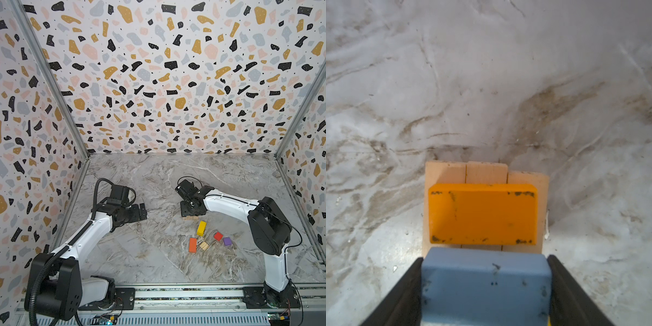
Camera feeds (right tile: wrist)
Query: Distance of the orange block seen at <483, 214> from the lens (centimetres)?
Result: 9.7 cm
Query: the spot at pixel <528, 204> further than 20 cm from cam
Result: no
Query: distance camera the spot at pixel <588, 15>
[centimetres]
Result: 11.6 cm
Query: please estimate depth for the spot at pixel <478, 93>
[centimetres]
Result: 11.9 cm
